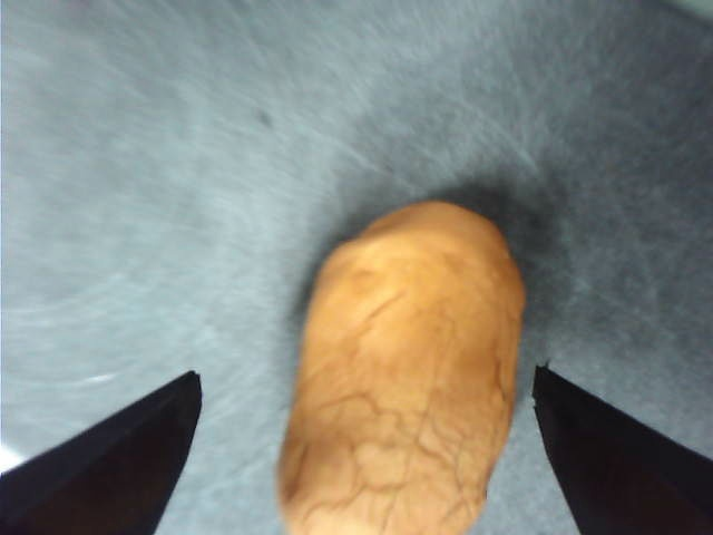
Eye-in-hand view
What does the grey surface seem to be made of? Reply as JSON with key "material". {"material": "metal"}
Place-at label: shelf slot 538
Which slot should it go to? Shelf slot 538
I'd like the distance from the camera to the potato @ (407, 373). 10.1 cm.
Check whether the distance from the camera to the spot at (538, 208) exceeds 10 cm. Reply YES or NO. YES.
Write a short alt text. A cracked, orange-brown lump lies on a scuffed grey surface between two dark gripper fingertips.
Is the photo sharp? No, the photo looks rather soft and blurry.
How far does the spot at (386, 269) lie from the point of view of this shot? 10.3 cm.
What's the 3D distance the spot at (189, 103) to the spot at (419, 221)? 8.5 cm.
